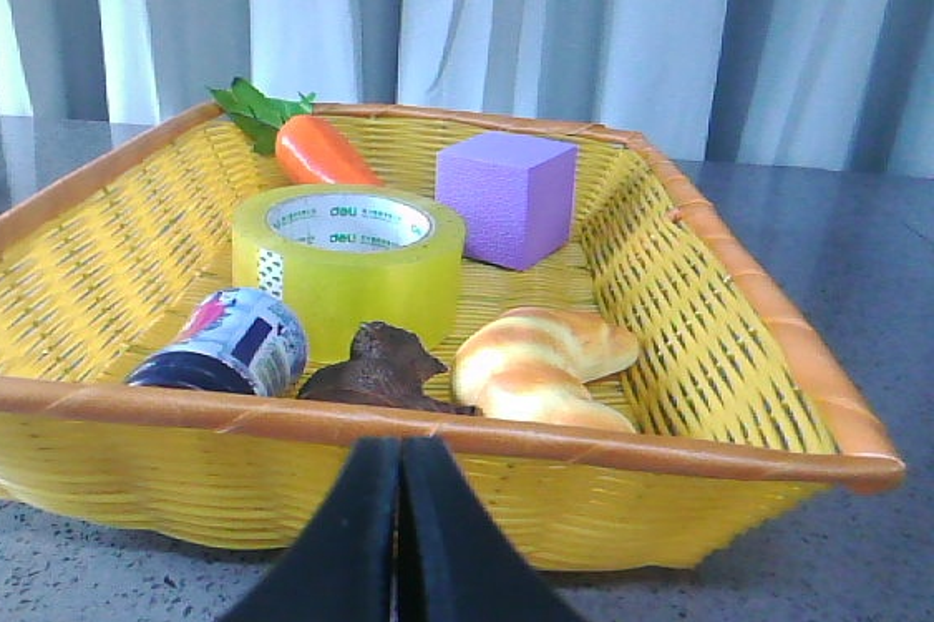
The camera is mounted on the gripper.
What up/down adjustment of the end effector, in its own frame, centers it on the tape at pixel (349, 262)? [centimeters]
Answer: Down: 3 centimeters
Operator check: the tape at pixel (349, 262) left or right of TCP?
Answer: Left
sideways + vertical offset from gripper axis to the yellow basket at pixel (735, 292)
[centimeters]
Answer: Right: 12 centimeters; down: 4 centimeters
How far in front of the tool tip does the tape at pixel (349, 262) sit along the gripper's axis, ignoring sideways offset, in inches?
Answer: Approximately 9 inches
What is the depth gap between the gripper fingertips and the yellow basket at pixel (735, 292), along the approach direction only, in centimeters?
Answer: Approximately 19 centimeters
